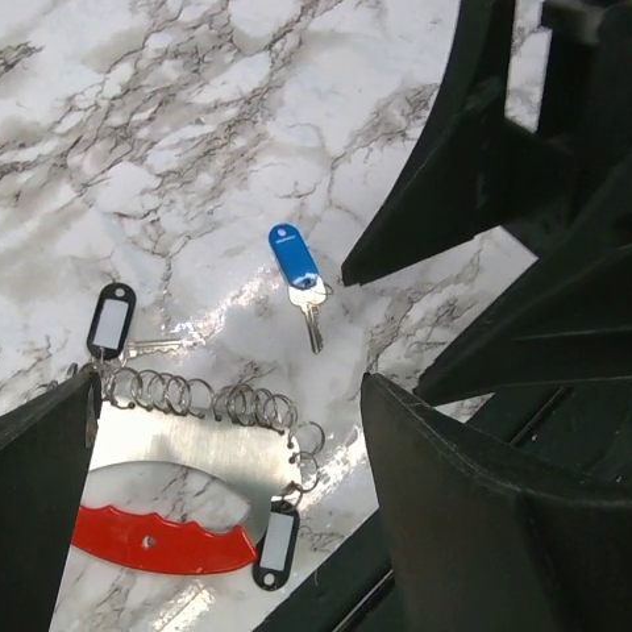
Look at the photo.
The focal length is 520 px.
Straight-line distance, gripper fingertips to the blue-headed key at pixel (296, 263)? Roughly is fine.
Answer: 8 inches
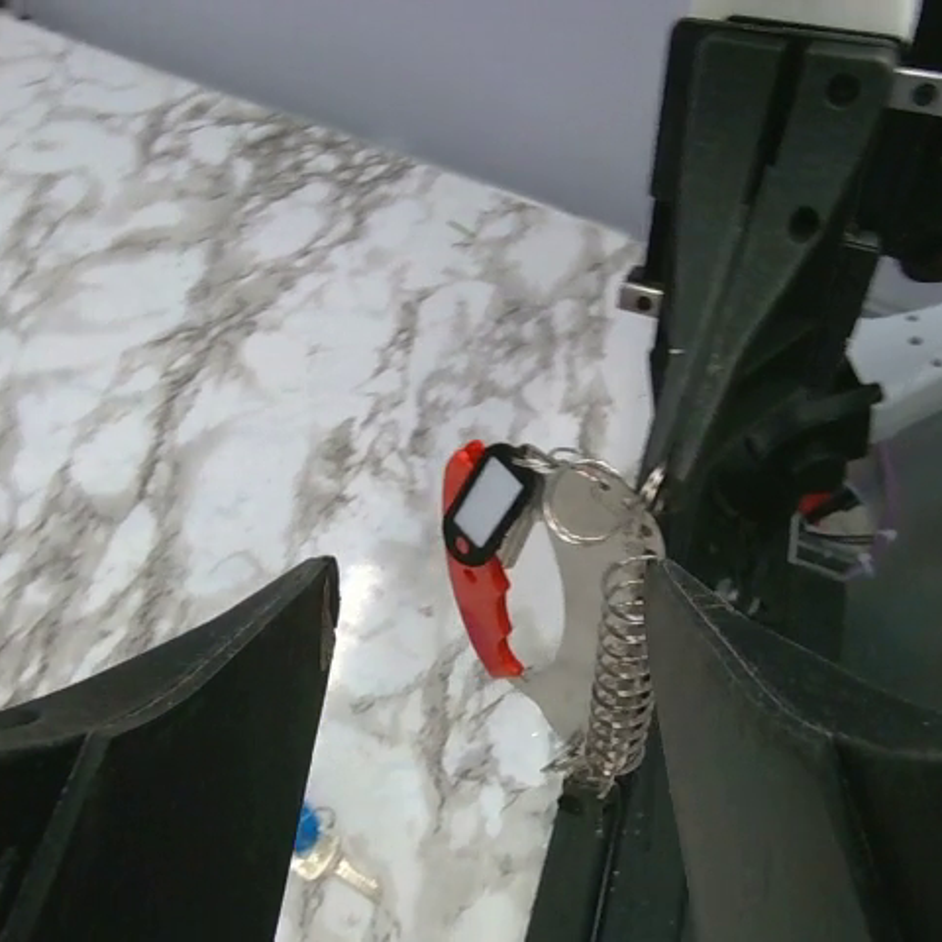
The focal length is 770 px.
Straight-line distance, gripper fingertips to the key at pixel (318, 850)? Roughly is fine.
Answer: 13 inches
